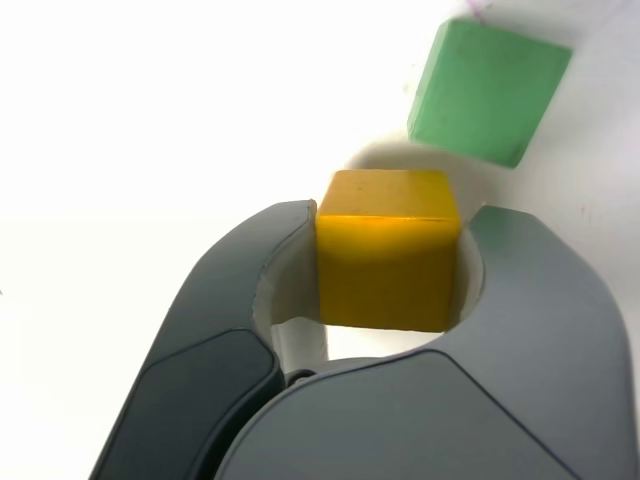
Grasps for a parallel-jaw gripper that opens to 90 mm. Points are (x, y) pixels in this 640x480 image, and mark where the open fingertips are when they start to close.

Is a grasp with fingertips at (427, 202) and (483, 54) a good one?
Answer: No

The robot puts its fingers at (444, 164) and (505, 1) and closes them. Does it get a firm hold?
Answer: Yes

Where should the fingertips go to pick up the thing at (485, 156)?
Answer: [[396, 69], [548, 112]]

